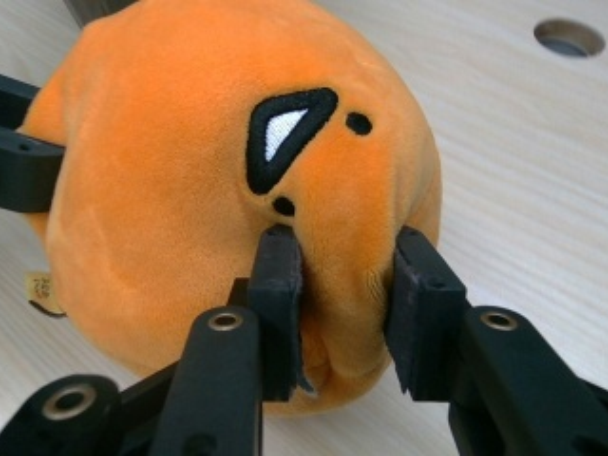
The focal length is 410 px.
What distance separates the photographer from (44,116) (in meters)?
0.104

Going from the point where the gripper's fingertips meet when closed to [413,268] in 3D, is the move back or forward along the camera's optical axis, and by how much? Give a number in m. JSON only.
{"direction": "back", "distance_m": 0.035}

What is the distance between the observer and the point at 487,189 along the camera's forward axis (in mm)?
232

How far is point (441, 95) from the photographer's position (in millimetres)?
274

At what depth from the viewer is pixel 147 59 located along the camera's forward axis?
0.284ft

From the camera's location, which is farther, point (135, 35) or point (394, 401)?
point (394, 401)

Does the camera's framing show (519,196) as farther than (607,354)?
Yes

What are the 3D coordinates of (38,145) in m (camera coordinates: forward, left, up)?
(0.101, 0.065, 0.020)

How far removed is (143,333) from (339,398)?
0.159 feet

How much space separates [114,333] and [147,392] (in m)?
0.037

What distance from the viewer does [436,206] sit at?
122 mm

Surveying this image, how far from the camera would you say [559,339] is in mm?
186

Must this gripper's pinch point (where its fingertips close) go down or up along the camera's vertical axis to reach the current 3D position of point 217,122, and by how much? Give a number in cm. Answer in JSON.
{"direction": "up", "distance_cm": 2.8}

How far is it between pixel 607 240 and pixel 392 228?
0.191 metres

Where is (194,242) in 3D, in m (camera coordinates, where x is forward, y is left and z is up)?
(0.088, 0.023, -0.003)

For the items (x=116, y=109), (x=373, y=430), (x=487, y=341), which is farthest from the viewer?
(x=373, y=430)

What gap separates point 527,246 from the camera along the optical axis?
0.212 metres

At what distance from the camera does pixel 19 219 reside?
0.735ft

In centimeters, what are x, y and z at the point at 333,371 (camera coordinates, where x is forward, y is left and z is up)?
(9.6, -0.7, -3.3)

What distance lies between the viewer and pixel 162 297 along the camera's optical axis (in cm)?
8.9

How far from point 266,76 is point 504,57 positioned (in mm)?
277

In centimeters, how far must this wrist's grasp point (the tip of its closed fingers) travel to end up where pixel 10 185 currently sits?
9.3

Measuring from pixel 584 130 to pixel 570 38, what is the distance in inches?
4.49

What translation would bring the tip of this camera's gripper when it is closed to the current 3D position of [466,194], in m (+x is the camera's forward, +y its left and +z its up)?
(0.118, -0.082, 0.025)

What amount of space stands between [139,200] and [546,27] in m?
0.359

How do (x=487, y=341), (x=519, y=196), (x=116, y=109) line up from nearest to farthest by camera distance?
(x=487, y=341), (x=116, y=109), (x=519, y=196)
